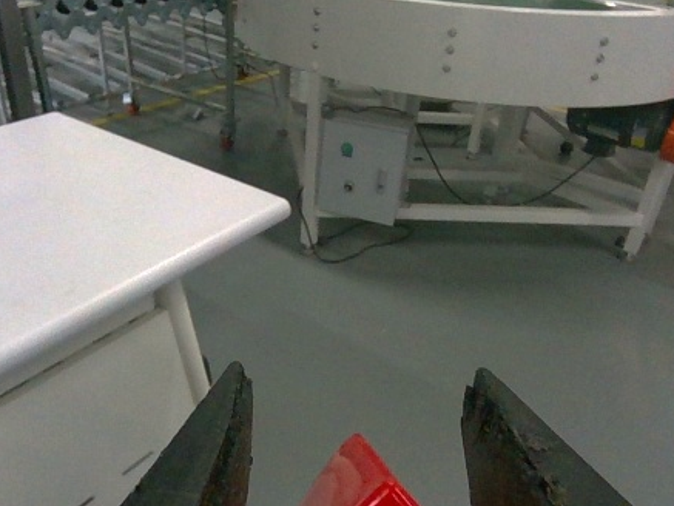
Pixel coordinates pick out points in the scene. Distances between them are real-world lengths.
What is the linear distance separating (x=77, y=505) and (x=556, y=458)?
77.1 cm

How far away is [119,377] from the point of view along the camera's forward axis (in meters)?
0.740

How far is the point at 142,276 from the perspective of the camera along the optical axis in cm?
58.4

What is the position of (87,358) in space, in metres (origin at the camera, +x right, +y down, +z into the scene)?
(-0.288, 0.122, 0.696)

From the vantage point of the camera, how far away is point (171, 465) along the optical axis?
0.073 meters

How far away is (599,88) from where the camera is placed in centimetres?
165.5

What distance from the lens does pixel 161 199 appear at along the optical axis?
714mm

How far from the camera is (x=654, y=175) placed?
2.065m

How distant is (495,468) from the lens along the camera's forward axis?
8.0 cm

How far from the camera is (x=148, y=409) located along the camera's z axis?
0.788 meters

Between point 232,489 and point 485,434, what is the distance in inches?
1.35

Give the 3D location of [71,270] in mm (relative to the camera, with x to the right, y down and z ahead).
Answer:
(-256, 17, 581)

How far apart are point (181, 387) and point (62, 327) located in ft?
1.129

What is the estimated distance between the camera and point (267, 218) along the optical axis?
0.707 metres

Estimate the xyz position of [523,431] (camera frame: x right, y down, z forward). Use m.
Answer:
(0.024, 0.023, 0.081)
